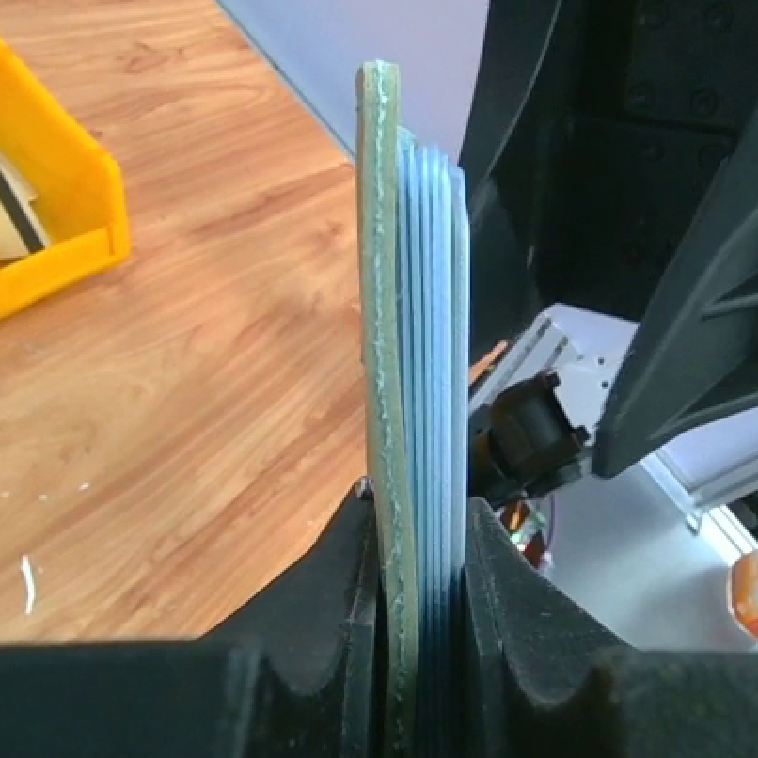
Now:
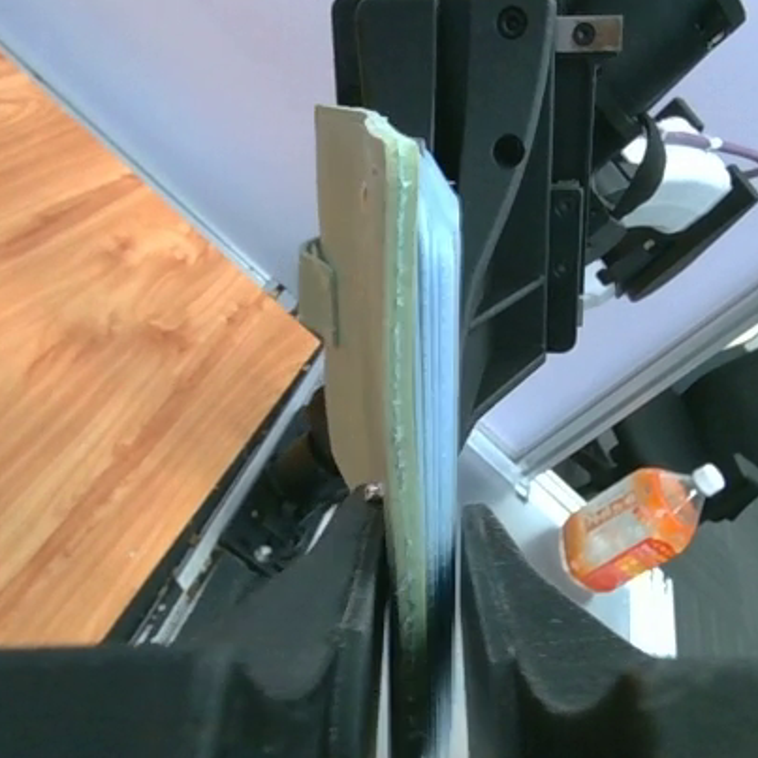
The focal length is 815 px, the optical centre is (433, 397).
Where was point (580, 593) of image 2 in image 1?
[743, 637]
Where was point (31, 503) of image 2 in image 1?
[227, 459]
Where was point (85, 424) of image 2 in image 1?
[282, 393]
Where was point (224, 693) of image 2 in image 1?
on the gripper
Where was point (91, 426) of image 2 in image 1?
[287, 395]
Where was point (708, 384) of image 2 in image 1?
out of view
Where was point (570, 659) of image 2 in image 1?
on the gripper
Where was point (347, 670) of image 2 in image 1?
on the gripper
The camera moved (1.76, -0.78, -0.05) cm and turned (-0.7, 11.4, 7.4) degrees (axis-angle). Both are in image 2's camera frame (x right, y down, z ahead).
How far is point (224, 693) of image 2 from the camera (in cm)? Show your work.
Match in image 1: it moves with the camera, so can't triangulate
Depth ≈ 3.9 cm
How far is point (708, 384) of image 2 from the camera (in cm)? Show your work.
Match in image 1: out of view, so can't triangulate
Depth ≈ 282.6 cm
